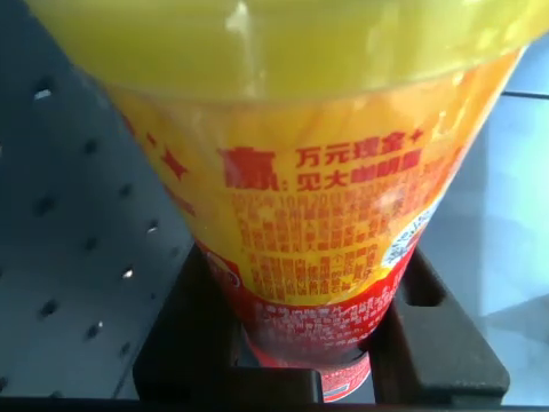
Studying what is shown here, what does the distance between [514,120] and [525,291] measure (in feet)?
0.496

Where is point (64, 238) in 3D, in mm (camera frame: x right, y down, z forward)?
(-68, 10, 119)

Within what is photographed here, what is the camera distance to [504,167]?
276mm

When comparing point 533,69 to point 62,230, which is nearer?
point 62,230

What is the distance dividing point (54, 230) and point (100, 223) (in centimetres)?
2.0

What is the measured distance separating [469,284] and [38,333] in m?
0.223

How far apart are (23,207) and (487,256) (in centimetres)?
24.6

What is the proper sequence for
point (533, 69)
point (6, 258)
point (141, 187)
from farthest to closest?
point (533, 69), point (141, 187), point (6, 258)

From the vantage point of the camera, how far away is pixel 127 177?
0.142 metres

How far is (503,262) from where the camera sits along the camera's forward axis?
0.763 ft

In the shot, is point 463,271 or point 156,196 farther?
point 463,271

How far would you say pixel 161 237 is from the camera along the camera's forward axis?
171 mm

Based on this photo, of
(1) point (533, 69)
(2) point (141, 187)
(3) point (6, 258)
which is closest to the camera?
(3) point (6, 258)

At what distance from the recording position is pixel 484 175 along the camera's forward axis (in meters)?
0.274

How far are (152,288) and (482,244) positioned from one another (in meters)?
0.203

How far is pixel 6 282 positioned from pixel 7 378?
30 mm

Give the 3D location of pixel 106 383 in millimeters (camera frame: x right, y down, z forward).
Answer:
(-69, 73, 151)

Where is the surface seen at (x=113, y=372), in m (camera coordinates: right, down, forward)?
(-0.067, 0.070, 0.154)

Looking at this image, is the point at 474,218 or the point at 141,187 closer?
the point at 141,187

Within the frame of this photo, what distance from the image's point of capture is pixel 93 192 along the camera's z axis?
0.127 metres

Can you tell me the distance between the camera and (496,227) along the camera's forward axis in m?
0.248

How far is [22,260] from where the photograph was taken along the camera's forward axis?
106mm

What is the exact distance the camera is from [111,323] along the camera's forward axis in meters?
0.148
